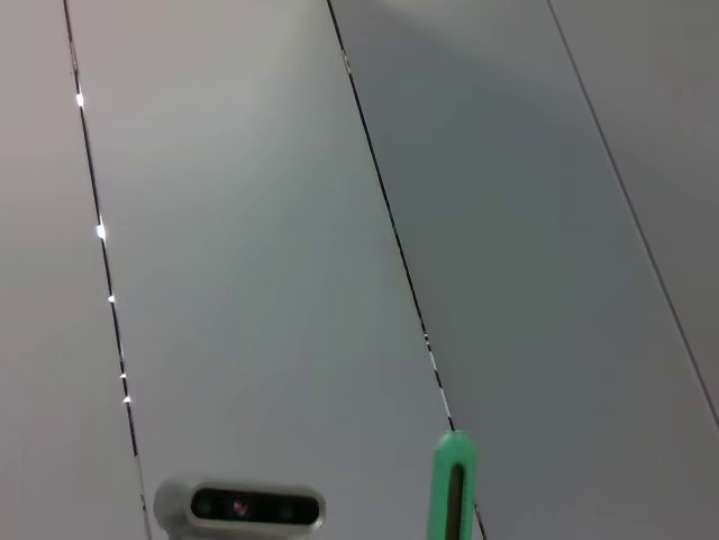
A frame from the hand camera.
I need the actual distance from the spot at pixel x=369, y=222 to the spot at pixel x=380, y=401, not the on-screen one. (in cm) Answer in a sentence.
distance from the spot at pixel x=369, y=222 to the spot at pixel x=380, y=401 is roughly 26.4 centimeters
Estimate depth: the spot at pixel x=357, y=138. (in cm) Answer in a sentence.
The spot at pixel x=357, y=138 is at a depth of 105.0 centimeters.
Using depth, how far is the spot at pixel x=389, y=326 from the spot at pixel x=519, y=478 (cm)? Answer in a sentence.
The spot at pixel x=519, y=478 lies at a distance from the spot at pixel x=389, y=326 of about 26.5 centimeters.
